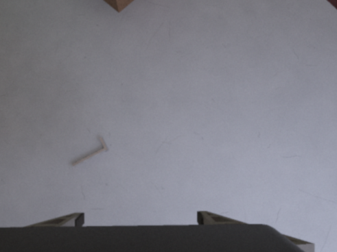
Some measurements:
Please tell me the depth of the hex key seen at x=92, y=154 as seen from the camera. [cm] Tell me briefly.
Roughly 29.5 centimetres.
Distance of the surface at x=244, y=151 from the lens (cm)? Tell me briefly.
Close to 30.7 centimetres.
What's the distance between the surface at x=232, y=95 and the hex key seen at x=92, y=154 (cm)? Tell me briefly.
My estimate is 18.5 centimetres.
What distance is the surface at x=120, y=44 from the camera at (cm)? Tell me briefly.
It's 34.9 centimetres away.
